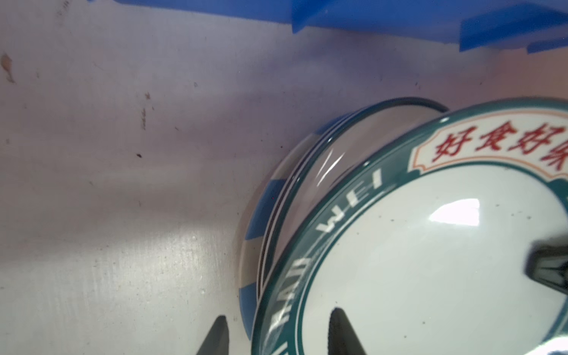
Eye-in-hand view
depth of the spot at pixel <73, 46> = 11.1 cm.
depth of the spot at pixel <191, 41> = 13.3 cm.
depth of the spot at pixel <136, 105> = 12.5 cm.
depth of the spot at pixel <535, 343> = 16.4 cm.
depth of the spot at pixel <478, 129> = 9.7 cm.
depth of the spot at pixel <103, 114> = 11.9 cm.
